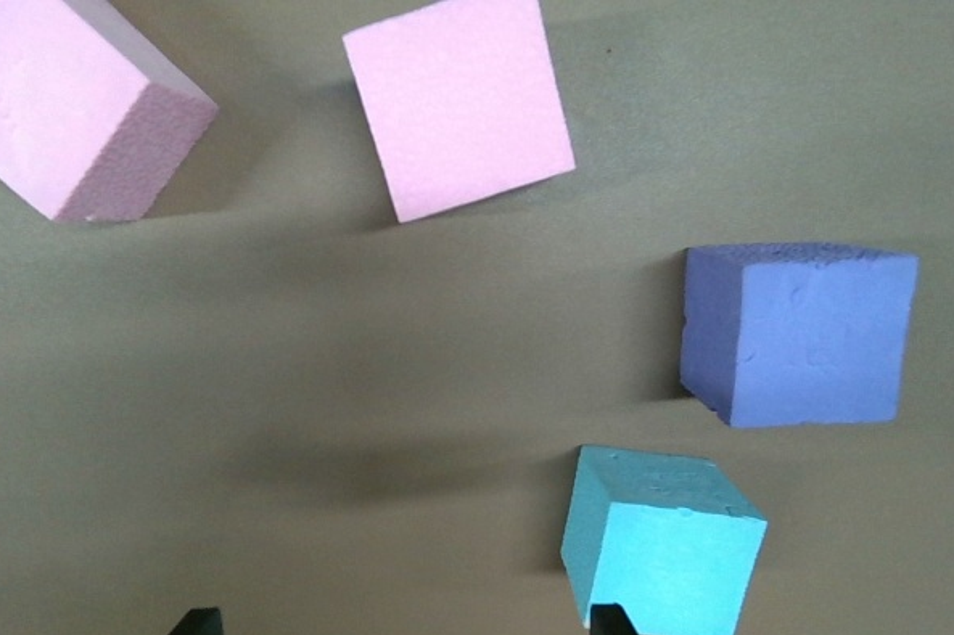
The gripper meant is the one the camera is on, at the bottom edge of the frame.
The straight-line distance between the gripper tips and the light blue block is 12.0 cm.
